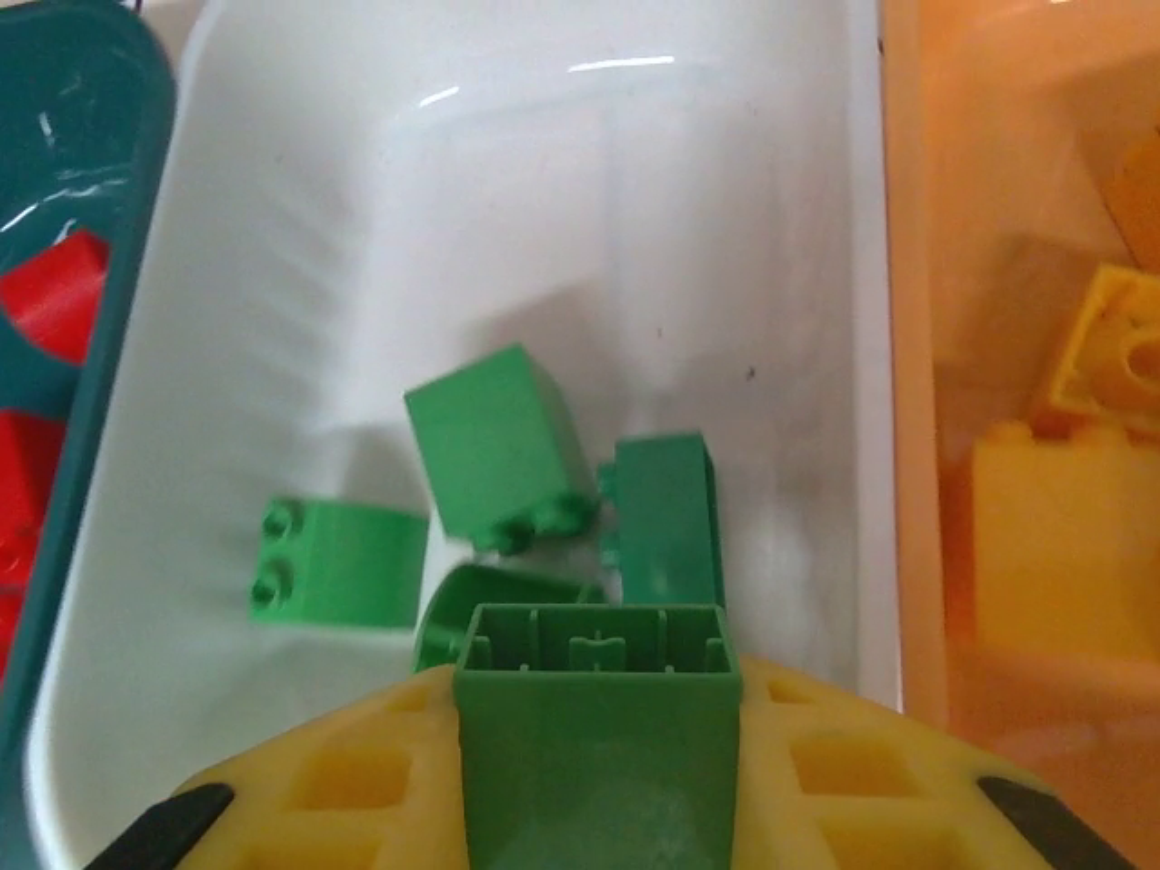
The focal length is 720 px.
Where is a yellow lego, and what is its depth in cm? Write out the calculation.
Position in the image: (1053, 521)
Edges: (1052, 443), (1052, 653)
Size in the image = 653 - 443 = 210 px
Actual size ~ 3.9 cm
Depth = focal length * actual size / size in the image = 720 * 3.9 / 210 = 13.4 cm
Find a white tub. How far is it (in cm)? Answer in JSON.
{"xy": [626, 189], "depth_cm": 20.8}
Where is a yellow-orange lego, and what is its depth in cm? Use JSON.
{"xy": [1133, 189], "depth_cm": 15.9}
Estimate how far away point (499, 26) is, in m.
0.202
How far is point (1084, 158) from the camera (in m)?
0.174
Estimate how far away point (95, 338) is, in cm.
15.8
